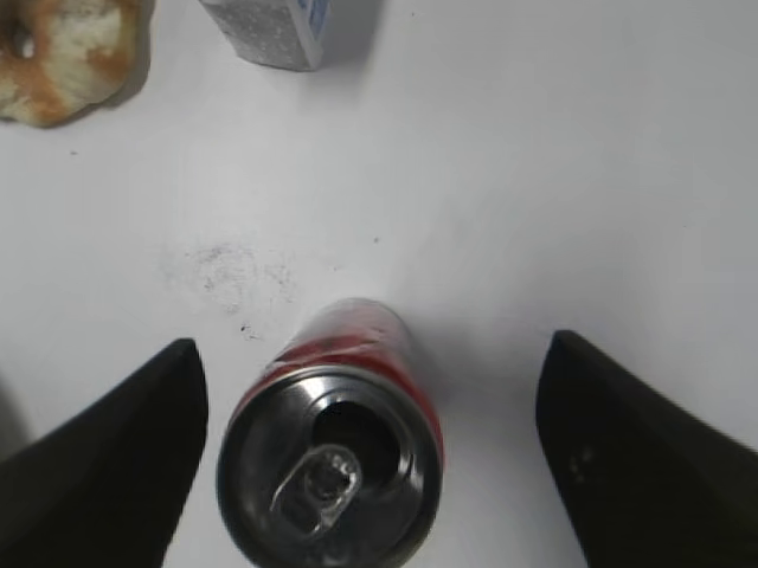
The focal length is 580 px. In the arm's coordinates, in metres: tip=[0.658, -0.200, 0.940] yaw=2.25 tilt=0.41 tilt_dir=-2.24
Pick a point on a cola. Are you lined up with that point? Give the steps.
Cola: at (329, 447)
Where the gripper would land: (381, 367)
Offset right in the picture: about -0.012 m
Offset up in the picture: about -0.018 m
Picture right, in the arm's axes = (cos(yaw), sin(yaw)) = (cos(2.25), sin(2.25)) = (-0.628, 0.778)
Picture up, in the arm's axes = (-sin(yaw), cos(yaw)) = (-0.778, -0.628)
Move = offset right * picture right + offset up * picture up = -0.012 * (-0.628, 0.778) + (-0.018) * (-0.778, -0.628) = (0.022, 0.002) m
Goal = tip + move = (0.658, -0.200) + (0.022, 0.002) = (0.680, -0.198) m
Distance to move = sqrt(0.022^2 + 0.002^2) = 0.022 m
Lined up (within 0.02 m)? 0.022 >= 0.02, so no
